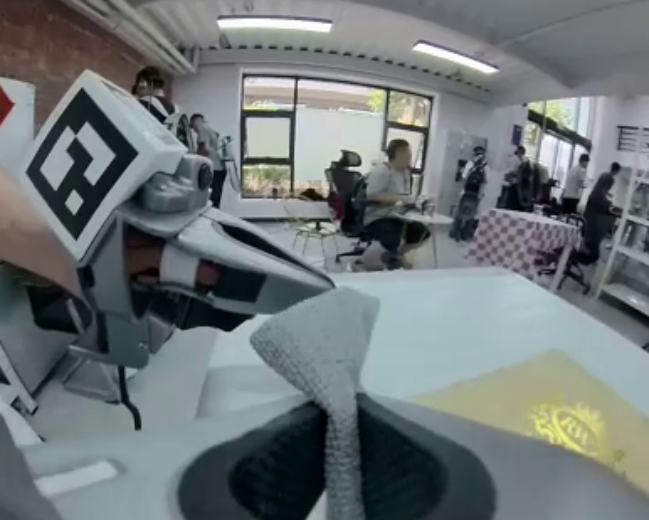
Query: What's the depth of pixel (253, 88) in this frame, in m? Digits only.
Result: 3.99
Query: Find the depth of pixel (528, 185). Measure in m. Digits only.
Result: 4.24
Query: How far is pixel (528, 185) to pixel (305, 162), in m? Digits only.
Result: 4.63
